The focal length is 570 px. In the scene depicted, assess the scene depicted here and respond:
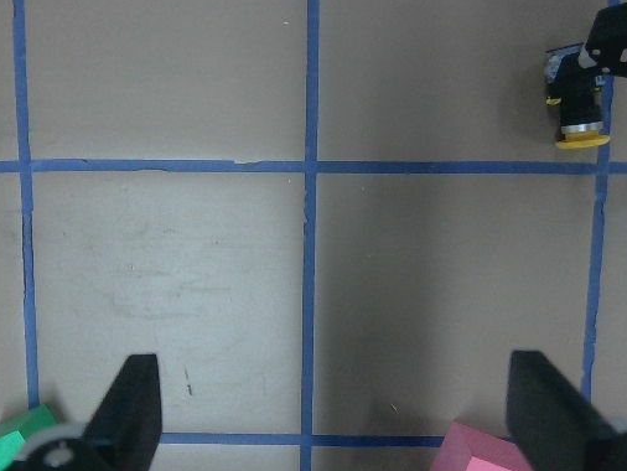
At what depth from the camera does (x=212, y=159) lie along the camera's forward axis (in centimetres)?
47.7

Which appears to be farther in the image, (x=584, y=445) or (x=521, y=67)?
(x=521, y=67)

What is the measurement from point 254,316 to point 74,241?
0.166 metres

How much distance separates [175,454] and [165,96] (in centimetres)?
30.7

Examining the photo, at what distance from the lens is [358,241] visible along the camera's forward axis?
0.486 meters

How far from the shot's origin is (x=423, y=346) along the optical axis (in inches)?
19.44

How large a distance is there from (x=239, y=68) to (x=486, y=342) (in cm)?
31.0

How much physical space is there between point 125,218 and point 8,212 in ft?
0.330

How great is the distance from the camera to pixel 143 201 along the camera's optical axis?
47.8cm

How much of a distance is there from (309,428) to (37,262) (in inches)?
10.72

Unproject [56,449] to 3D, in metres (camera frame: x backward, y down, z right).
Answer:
(-0.096, 0.036, -0.044)

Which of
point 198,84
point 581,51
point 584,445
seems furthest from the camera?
point 198,84

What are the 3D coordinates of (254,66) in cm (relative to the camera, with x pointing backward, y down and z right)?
(-47.1, -14.0, -4.9)

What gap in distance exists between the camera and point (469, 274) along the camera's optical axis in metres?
0.491

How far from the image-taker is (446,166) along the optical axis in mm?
483

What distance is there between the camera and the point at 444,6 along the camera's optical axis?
472 mm

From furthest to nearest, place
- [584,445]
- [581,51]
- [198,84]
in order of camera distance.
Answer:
1. [198,84]
2. [581,51]
3. [584,445]

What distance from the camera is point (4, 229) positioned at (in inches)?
18.74

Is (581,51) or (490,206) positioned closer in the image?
(581,51)

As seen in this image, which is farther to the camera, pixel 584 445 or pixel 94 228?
pixel 94 228

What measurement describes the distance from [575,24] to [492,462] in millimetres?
362

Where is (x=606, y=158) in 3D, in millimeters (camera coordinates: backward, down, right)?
(-488, -65, 244)

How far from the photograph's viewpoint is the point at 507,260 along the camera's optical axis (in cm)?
49.1
